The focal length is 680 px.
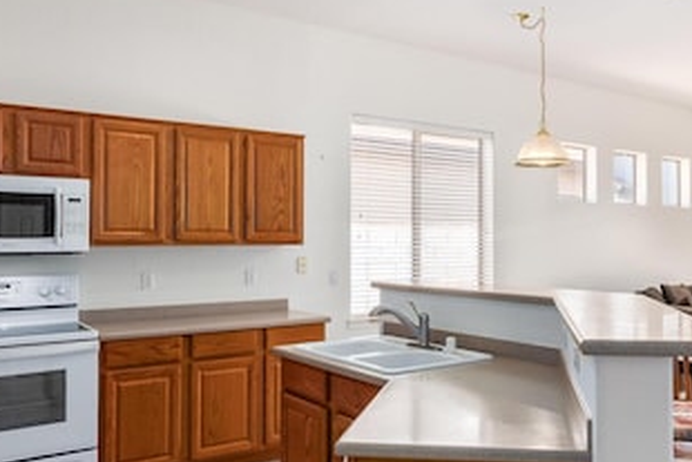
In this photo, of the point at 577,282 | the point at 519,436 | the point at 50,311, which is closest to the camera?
the point at 519,436

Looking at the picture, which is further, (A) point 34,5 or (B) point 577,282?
(B) point 577,282

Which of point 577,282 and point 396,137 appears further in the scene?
point 577,282

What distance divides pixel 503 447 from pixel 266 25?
3.89 metres

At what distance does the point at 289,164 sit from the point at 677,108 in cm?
510

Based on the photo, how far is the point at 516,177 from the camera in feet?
19.7

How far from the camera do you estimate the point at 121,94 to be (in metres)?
4.43

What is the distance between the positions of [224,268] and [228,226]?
1.35ft

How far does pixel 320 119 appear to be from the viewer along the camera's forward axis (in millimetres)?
5060

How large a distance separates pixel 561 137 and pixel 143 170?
3.97 meters

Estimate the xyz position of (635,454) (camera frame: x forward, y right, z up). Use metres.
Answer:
(1.51, 0.68, -0.52)

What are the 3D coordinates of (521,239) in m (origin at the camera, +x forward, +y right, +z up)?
(6.03, 1.61, -0.08)

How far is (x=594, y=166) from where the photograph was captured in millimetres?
6660

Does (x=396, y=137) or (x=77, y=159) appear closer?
(x=77, y=159)

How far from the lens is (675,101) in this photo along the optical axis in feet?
23.5

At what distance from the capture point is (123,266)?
173 inches

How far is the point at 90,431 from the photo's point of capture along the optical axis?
12.2 feet

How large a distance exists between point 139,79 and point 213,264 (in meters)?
1.25

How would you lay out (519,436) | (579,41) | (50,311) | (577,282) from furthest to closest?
(577,282), (579,41), (50,311), (519,436)

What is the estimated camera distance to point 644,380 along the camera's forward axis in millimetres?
1488

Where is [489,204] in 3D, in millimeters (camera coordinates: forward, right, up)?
(5892, 1291, 239)

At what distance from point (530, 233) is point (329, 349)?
3435 mm

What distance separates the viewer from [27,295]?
12.8ft
